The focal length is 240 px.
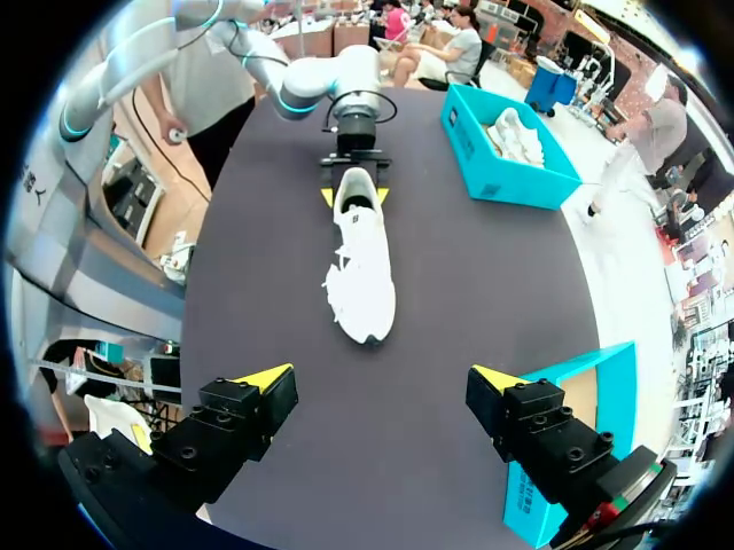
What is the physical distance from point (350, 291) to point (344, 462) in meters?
0.29

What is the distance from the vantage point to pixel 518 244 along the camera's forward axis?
494mm

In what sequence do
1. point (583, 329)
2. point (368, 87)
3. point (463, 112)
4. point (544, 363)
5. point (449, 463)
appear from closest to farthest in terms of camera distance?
point (449, 463) → point (368, 87) → point (544, 363) → point (583, 329) → point (463, 112)

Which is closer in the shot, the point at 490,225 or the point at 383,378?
the point at 383,378

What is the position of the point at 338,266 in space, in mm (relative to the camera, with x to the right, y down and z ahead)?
(-81, -29, 439)

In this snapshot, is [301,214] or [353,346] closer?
[353,346]

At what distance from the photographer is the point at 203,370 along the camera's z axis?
1.134 ft

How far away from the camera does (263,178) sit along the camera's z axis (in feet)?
1.65

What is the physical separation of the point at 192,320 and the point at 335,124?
2.070 feet

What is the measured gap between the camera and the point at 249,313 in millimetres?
395

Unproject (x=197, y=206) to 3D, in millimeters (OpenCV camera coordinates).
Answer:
(-1367, -555, 1334)

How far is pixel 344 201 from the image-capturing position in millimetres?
418

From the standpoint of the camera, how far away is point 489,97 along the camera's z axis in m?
0.54

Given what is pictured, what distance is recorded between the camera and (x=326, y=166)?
415 mm

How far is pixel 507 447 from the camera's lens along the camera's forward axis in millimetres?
66

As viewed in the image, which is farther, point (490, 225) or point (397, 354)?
point (490, 225)

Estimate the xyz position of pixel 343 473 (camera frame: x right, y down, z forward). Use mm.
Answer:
(-68, 329, 313)

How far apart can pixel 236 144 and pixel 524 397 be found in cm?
82.3

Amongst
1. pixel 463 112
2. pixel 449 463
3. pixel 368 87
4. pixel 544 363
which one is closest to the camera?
pixel 449 463

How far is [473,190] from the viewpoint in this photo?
512 millimetres

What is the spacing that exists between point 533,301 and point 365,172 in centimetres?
42.8

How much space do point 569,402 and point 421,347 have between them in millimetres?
389

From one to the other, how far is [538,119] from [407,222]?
58.5 centimetres
